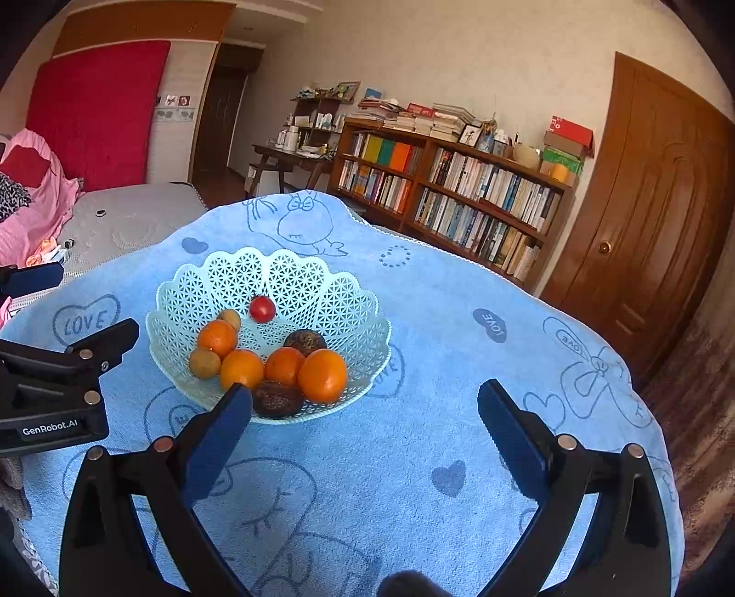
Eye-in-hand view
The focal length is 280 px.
**Taking 10 inches as the threshold, is the basket @ [294, 280] beyond it from the camera? Yes or no?**
yes

**How far is the towel @ [460, 368] from the basket @ [294, 280]? Measure in inches. Digits only.**
8.6

**farther from camera: the towel @ [460, 368] than point [173, 326]? Yes or no?**
yes

**Guess how far point [325, 120] is from the lens. Measure in inches. Digits only.**
84.3

